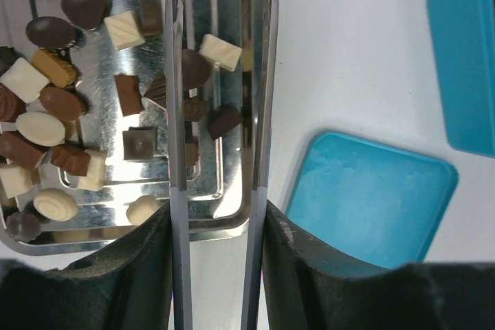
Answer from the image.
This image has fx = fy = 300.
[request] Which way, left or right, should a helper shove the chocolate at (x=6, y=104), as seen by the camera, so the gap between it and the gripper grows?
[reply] Left
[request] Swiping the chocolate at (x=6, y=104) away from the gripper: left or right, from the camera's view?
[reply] Left
